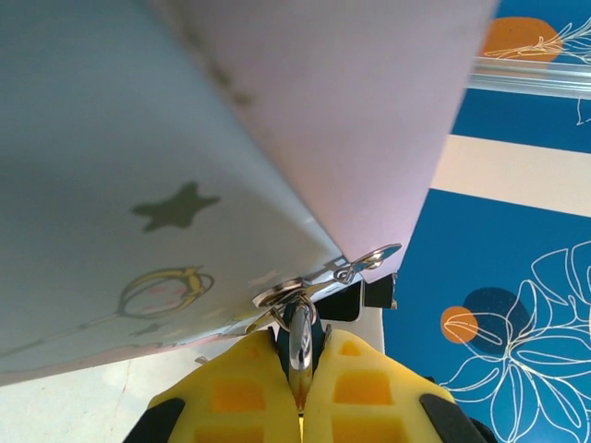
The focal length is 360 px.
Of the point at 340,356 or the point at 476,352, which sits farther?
the point at 476,352

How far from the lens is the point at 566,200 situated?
2.034 ft

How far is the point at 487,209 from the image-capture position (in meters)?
0.647

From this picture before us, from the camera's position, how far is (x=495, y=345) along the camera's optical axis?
60.1 cm

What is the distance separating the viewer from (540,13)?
0.540 m

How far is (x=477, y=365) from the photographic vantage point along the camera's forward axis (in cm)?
60.2

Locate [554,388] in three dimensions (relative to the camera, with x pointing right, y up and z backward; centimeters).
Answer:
(41.0, -26.8, -57.1)

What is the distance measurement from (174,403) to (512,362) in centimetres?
68.0

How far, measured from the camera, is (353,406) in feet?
0.199

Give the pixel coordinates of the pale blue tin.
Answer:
[138, 185]

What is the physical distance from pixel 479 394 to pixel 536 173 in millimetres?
395

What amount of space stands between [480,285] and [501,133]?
0.931ft

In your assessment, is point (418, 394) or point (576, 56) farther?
point (576, 56)

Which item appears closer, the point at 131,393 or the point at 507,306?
the point at 131,393

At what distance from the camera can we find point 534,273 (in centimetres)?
61.0

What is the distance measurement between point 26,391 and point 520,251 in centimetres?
68.6

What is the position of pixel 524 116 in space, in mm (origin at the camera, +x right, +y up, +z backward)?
(421, 189, -662)

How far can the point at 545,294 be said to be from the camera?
0.599m
